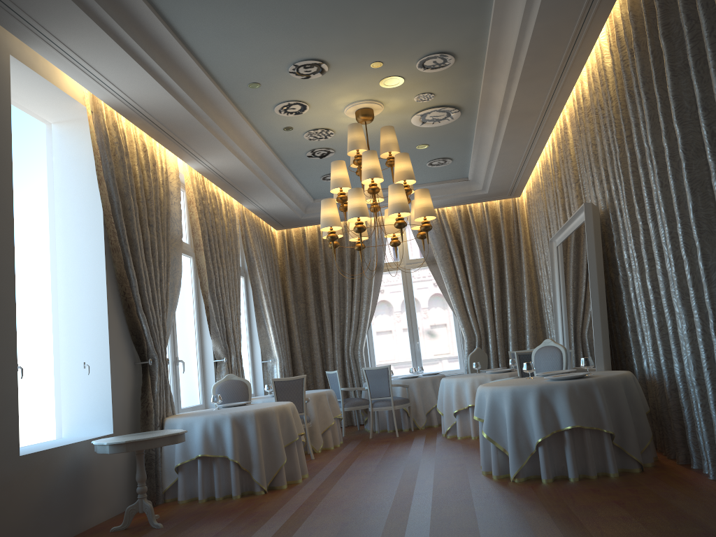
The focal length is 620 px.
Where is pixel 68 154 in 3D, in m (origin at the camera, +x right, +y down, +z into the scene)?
(-3.05, -1.20, 6.55)

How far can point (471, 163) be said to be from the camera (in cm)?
1041

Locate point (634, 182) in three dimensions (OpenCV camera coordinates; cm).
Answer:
(259, -81, 581)

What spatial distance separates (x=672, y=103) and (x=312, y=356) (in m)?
8.79

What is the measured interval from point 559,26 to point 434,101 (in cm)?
223

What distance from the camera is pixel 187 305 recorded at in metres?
9.13

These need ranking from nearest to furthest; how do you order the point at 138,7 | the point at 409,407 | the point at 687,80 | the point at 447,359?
the point at 687,80 < the point at 138,7 < the point at 409,407 < the point at 447,359

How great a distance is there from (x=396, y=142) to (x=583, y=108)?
2.25 m

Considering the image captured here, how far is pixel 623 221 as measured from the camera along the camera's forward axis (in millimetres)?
6456

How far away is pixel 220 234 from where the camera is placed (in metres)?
9.38

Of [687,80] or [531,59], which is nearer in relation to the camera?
[687,80]

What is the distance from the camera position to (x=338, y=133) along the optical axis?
8.51 m

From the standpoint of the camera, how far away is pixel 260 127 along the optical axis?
316 inches

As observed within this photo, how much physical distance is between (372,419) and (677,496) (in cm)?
578

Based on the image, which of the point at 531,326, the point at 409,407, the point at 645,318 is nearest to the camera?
the point at 645,318

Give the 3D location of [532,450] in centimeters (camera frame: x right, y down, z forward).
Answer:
(155, 162, 551)

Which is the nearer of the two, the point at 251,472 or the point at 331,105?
the point at 251,472

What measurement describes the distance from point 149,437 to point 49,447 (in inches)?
34.5

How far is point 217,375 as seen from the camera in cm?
891

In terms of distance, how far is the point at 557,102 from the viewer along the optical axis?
759cm

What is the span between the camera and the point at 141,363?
22.0 ft

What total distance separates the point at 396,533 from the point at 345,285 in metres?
8.28

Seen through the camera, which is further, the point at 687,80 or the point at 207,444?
the point at 207,444
